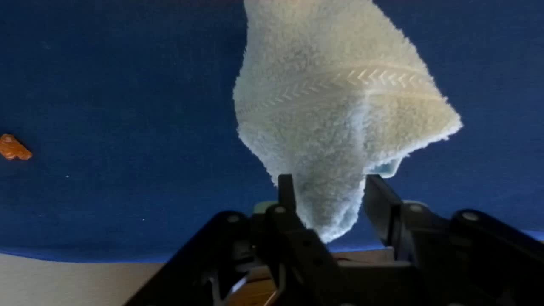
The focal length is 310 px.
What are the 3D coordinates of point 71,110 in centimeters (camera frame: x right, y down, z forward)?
(-19.5, -4.3, 30.1)

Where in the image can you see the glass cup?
(386, 168)

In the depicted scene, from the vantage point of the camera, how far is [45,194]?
1.114 ft

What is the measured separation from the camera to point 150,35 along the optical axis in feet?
0.876

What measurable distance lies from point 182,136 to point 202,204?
77 mm

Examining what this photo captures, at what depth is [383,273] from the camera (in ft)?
0.304

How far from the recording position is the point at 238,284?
11.8 centimetres

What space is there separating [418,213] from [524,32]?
21.7cm

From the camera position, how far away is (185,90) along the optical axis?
0.934ft

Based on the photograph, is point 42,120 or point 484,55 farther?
point 42,120

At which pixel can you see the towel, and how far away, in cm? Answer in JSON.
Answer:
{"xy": [323, 106], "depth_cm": 15.3}

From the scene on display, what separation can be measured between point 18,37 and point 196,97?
0.164 m

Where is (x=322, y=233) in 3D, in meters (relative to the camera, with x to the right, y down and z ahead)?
(0.027, 0.042, 0.167)

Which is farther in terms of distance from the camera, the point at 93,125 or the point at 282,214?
the point at 93,125

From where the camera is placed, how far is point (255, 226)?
12.3cm

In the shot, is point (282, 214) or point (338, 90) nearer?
point (282, 214)

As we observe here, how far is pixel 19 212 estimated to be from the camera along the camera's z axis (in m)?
0.350

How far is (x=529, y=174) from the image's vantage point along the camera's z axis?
0.945 feet

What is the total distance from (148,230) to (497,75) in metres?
0.369
